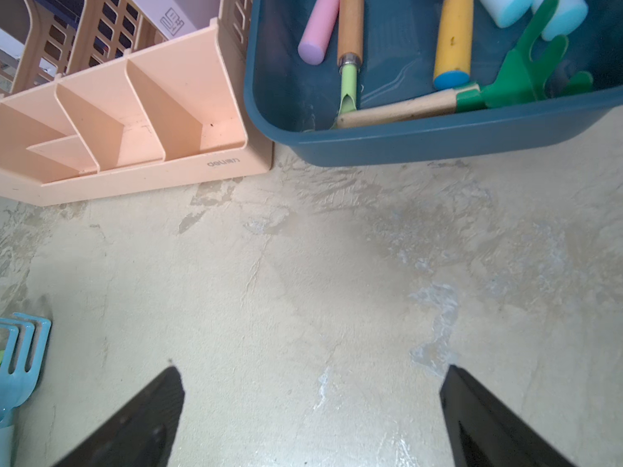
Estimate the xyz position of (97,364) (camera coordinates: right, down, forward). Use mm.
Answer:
(-212, 121, 281)

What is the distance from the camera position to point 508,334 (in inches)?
7.13

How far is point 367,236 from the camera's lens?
0.225 meters

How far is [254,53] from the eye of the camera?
20.6cm

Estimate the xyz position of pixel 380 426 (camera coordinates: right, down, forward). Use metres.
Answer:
(0.048, 0.123, 0.192)

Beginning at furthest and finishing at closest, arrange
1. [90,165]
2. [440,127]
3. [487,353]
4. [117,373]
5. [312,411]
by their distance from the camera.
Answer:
[90,165]
[117,373]
[312,411]
[487,353]
[440,127]

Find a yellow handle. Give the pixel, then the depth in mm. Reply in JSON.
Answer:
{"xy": [453, 35], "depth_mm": 207}

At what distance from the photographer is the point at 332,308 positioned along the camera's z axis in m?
0.221

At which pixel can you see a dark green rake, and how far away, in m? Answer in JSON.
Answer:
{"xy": [524, 78], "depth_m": 0.207}

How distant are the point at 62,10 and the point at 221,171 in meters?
0.251

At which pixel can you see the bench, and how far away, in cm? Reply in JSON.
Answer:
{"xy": [308, 265], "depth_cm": 23.6}

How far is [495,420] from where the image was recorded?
0.071 m

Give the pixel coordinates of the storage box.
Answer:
(438,143)

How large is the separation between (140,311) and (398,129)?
0.280 m

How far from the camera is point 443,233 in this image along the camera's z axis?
0.208 m

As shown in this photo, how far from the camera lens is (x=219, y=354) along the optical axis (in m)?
0.242

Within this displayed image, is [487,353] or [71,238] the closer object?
[487,353]

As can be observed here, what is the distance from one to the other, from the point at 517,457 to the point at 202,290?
0.816 feet

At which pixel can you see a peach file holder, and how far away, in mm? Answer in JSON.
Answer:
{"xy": [134, 177], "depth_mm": 275}

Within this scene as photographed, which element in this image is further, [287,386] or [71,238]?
[71,238]

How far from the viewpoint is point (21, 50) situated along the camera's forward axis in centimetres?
31.1

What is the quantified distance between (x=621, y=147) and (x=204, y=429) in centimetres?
36.1

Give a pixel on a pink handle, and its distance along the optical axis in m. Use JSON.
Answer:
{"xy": [318, 27], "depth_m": 0.259}
